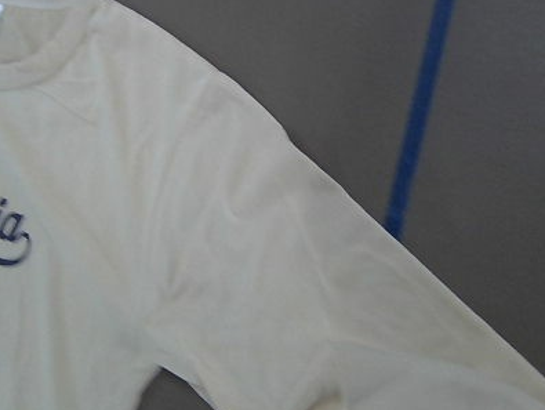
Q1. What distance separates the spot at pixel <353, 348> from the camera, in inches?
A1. 13.7

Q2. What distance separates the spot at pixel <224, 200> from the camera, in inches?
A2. 15.0

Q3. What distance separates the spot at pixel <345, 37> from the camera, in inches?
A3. 15.0

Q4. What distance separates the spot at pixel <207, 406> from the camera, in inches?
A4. 14.8

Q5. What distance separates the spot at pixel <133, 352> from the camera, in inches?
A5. 15.2

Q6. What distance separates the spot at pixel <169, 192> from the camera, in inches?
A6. 15.6

